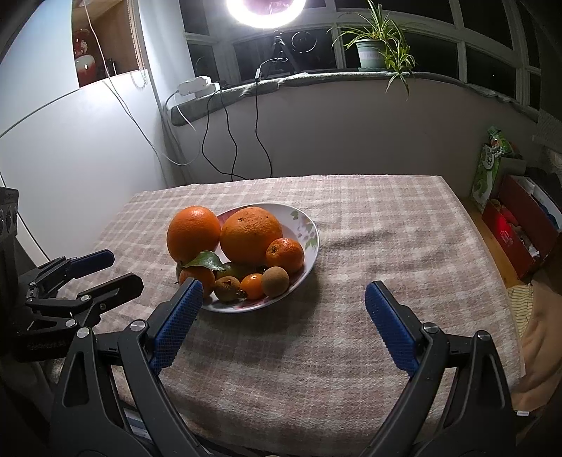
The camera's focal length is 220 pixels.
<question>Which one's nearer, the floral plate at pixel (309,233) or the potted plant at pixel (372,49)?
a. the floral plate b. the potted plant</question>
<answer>a. the floral plate</answer>
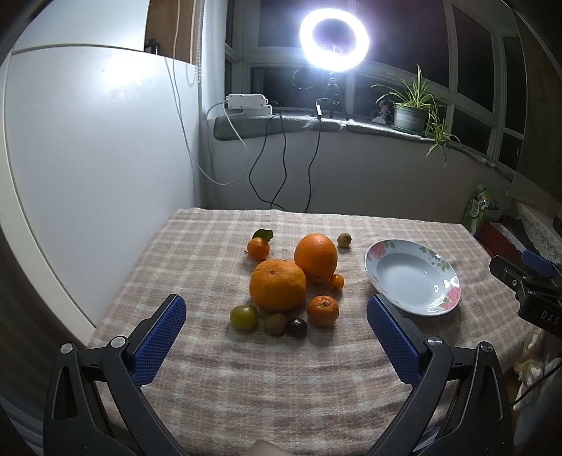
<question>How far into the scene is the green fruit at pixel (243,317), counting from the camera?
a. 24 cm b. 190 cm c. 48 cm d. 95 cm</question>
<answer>a. 24 cm</answer>
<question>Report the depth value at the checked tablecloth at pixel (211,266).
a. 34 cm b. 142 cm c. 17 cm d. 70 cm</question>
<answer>a. 34 cm</answer>
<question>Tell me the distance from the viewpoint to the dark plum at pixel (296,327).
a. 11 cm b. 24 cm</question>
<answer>b. 24 cm</answer>
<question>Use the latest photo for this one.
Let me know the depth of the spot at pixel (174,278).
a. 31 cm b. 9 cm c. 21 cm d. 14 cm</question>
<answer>a. 31 cm</answer>
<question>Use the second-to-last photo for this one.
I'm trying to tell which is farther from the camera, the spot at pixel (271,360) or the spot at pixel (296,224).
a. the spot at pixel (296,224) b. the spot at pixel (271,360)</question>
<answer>a. the spot at pixel (296,224)</answer>
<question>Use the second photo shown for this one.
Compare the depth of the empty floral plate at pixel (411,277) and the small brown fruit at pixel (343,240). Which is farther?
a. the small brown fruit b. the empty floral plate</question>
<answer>a. the small brown fruit</answer>
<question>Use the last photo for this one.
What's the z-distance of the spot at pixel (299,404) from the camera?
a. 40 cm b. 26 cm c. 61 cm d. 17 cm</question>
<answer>d. 17 cm</answer>
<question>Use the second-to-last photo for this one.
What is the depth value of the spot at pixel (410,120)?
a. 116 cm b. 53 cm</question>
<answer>b. 53 cm</answer>
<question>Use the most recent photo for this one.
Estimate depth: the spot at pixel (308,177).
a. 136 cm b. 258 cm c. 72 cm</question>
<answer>c. 72 cm</answer>
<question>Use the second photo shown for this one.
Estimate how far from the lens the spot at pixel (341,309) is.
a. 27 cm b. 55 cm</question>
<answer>a. 27 cm</answer>
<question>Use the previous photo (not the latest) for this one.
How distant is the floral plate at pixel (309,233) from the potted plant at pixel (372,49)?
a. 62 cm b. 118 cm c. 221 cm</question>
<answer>a. 62 cm</answer>
